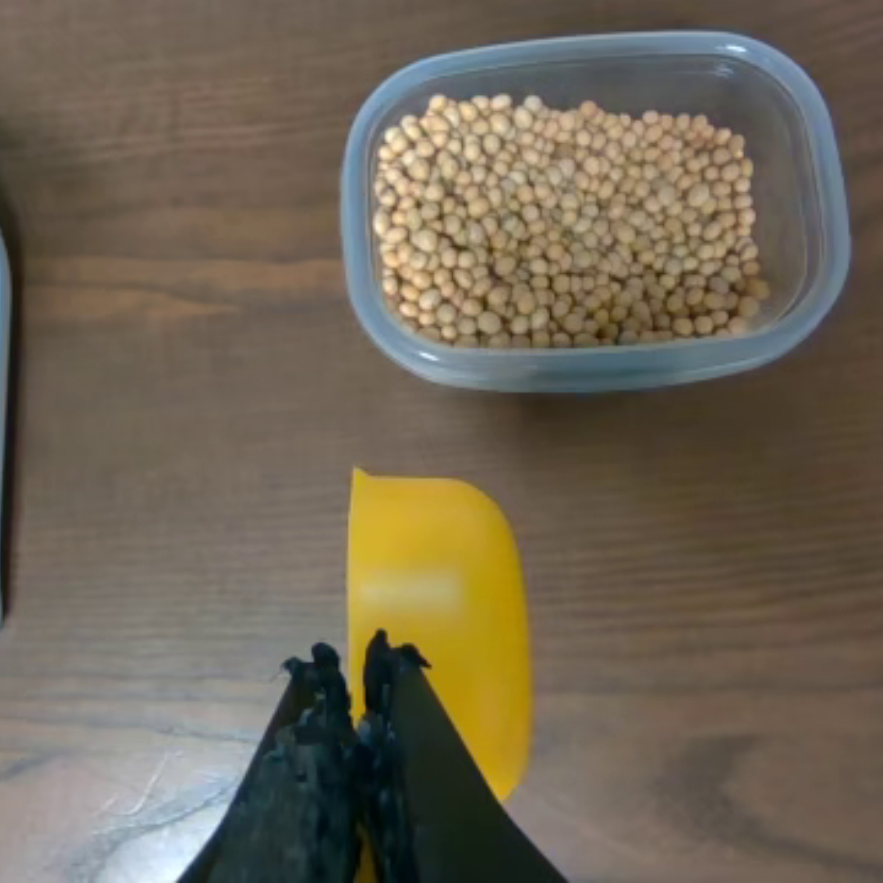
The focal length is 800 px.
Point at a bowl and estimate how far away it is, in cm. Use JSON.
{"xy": [675, 72], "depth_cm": 27.5}
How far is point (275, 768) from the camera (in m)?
0.068
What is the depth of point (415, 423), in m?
0.327
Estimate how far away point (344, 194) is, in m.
0.269
